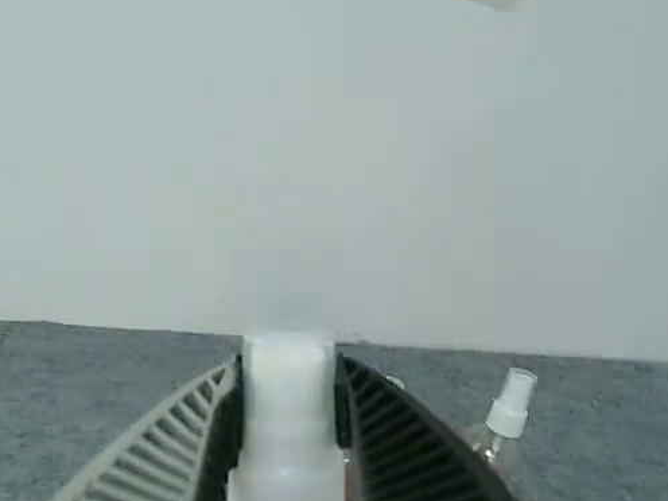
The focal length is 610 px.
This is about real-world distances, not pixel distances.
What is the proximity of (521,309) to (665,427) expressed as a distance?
167 millimetres

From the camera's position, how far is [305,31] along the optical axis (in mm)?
462

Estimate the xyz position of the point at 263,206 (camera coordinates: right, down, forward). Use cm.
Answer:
(-6.1, -3.7, 52.0)

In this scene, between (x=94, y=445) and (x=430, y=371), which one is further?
(x=430, y=371)

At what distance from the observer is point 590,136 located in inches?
20.41

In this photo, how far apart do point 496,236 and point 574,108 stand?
12.5 centimetres

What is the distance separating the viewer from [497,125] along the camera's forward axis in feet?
1.665

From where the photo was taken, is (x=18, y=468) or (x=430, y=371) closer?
(x=18, y=468)

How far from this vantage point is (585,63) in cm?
49.0

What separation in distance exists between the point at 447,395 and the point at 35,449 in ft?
1.130

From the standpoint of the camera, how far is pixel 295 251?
54.5cm

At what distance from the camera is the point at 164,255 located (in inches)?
20.89

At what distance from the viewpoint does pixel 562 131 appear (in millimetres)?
515

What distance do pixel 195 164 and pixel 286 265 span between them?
122mm

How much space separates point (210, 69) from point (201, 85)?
1.4cm

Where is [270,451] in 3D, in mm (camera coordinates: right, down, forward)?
(-13, 41, 123)

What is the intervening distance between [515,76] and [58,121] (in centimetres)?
35.8

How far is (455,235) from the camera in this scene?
1.822ft

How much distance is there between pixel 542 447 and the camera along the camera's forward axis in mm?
520

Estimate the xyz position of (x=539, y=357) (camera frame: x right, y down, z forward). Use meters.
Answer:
(0.212, 0.111, 0.630)
